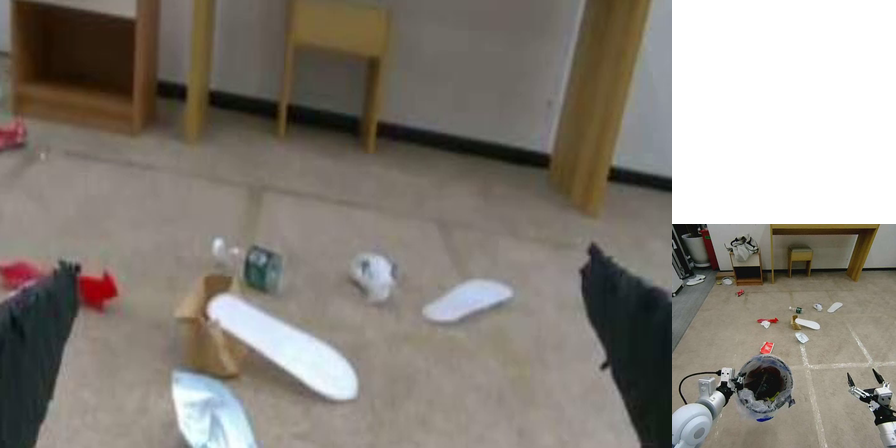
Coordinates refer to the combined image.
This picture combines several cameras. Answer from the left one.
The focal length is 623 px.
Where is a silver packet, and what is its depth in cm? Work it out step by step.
Location: (214, 420)
Opposite edges: (179, 429), (241, 403)
Apparent size = sqrt((241 - 179)**2 + (429 - 403)**2) = 67 px
True size ~ 9.7 cm
Distance from the camera = focal length * true size / apparent size = 623 * 9.7 / 67 = 90.2 cm
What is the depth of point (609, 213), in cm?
211.4
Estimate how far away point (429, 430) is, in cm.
99.7
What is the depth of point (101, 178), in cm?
164.2
